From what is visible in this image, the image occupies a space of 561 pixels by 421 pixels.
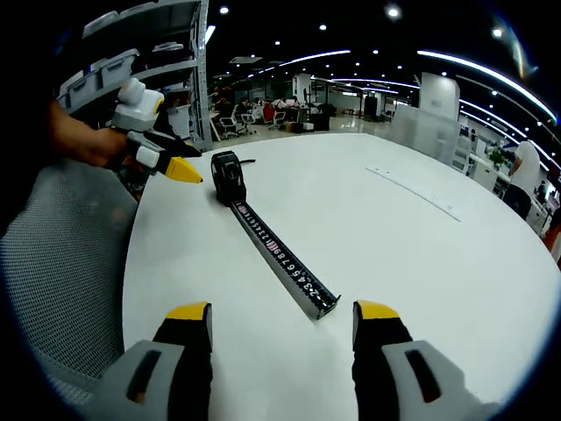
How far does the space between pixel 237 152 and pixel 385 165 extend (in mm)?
489

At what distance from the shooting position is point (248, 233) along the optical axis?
0.831ft

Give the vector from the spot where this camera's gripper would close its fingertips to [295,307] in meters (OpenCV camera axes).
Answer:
(0.007, 0.027, 0.041)

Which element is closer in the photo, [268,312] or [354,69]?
[268,312]

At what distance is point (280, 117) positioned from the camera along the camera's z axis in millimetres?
4612

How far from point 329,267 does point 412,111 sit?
3.855 feet

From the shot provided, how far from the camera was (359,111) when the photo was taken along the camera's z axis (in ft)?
16.27

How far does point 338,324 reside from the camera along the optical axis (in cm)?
14.8

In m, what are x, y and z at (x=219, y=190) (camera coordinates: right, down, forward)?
(-0.116, -0.046, 0.316)

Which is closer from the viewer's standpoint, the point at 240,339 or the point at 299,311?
the point at 240,339

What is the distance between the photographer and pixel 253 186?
37.5cm

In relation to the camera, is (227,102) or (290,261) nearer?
(290,261)

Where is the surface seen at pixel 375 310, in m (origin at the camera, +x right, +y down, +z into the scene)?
(0.051, 0.053, 0.085)

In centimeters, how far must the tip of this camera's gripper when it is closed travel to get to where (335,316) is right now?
6.5

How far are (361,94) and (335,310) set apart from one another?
668.9cm

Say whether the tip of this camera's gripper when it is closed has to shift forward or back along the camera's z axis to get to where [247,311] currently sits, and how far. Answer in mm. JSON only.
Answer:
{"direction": "forward", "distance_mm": 36}

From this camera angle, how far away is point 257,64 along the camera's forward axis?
4.45 m

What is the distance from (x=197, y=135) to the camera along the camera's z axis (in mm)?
1219

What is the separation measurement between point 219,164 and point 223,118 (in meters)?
4.31

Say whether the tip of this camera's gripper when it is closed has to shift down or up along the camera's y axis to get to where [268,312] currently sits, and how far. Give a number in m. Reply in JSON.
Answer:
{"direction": "down", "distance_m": 0.031}

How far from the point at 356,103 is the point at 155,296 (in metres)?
6.57

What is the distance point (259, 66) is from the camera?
4.58m

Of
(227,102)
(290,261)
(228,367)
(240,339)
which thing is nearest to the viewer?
(228,367)

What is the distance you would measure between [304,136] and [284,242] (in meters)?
0.68

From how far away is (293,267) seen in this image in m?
0.19

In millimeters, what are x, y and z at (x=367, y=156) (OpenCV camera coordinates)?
(287, -207, 572)

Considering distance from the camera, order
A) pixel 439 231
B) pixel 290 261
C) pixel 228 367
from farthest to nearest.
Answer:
pixel 439 231 → pixel 290 261 → pixel 228 367
